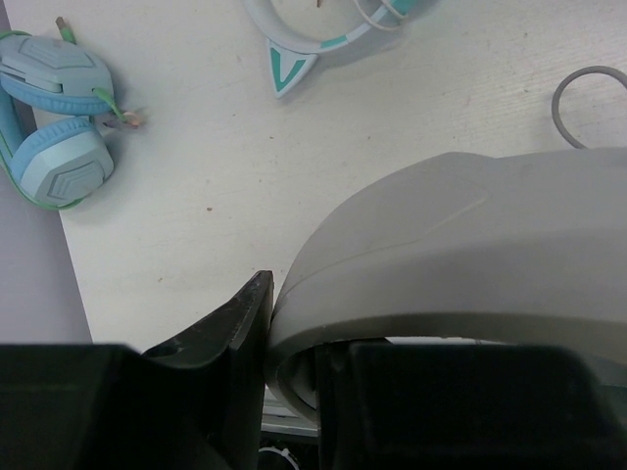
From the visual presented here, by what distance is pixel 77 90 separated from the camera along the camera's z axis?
1.226 feet

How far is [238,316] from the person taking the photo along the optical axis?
99 millimetres

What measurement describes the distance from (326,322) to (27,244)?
565 mm

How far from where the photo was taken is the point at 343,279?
0.080 metres

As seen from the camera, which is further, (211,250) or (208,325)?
(211,250)

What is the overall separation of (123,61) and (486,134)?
0.382 metres

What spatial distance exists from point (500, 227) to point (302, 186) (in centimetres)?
30.7

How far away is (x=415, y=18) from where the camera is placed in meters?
0.299

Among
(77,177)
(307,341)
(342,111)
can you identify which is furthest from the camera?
(77,177)

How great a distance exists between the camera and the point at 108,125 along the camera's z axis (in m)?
0.425

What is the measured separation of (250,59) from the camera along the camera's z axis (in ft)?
1.187

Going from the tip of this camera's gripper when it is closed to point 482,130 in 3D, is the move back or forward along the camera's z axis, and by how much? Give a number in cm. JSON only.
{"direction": "forward", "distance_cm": 14.7}

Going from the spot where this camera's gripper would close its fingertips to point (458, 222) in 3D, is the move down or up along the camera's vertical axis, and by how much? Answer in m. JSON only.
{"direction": "up", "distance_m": 0.020}

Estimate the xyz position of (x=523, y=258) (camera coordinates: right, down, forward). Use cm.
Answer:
(3.5, 0.3, 6.2)

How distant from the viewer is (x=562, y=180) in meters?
0.067

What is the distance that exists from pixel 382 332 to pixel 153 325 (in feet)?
1.547

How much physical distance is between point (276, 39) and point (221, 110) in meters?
0.097

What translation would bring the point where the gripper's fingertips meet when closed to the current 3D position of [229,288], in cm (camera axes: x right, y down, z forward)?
(-7.9, 3.8, 27.5)

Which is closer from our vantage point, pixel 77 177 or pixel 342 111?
pixel 342 111

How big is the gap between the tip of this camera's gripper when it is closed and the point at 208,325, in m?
0.063

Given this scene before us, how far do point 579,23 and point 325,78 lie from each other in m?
0.186

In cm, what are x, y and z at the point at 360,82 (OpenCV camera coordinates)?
(4.6, -13.3, 32.6)

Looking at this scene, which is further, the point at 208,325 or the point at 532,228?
the point at 208,325

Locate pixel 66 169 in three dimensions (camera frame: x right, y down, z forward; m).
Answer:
(-0.237, -0.068, 0.375)

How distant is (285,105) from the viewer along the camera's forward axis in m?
0.357

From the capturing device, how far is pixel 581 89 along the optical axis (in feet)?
0.874

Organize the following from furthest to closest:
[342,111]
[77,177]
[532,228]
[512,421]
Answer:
[77,177] → [342,111] → [532,228] → [512,421]
